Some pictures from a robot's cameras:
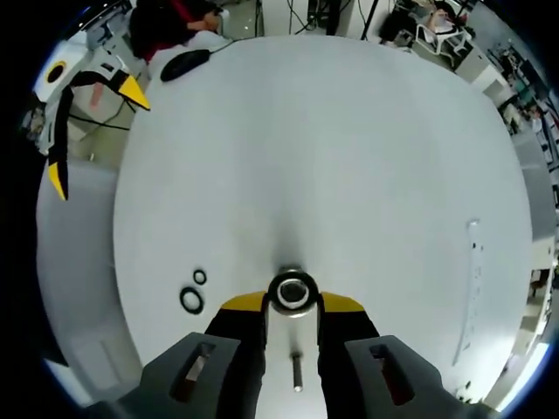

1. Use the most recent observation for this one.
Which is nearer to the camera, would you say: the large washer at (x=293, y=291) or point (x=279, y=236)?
the large washer at (x=293, y=291)
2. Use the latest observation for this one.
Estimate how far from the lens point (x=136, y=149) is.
219 mm
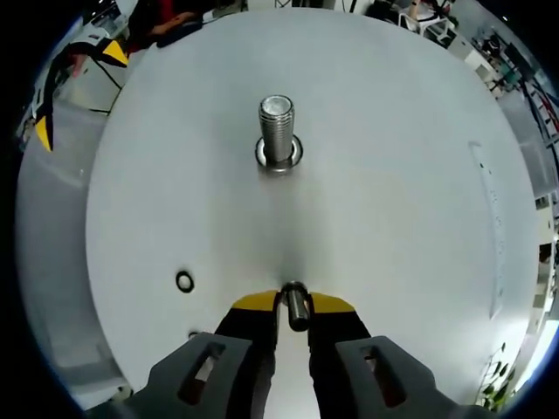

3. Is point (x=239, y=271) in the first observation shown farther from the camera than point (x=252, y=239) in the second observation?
yes
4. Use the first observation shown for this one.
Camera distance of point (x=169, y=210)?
201 mm
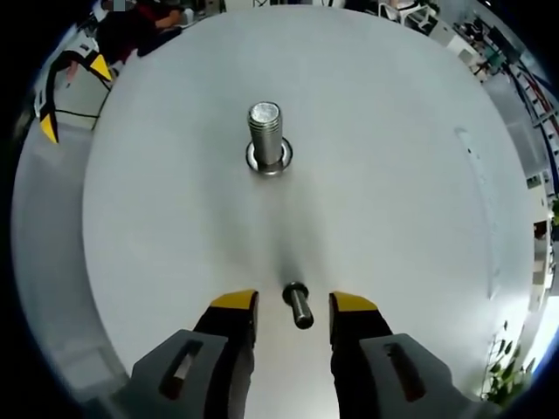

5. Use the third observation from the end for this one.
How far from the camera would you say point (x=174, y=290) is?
186 mm
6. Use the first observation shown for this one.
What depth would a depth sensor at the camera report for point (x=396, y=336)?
170 mm
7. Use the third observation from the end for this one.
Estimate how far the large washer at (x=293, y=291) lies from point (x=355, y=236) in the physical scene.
102 mm
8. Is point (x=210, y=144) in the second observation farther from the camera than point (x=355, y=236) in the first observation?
no
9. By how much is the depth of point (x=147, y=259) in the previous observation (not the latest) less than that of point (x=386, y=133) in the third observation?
29 mm
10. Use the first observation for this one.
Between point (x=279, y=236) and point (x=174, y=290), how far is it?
150 mm
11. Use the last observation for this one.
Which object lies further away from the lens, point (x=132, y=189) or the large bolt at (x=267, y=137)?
point (x=132, y=189)
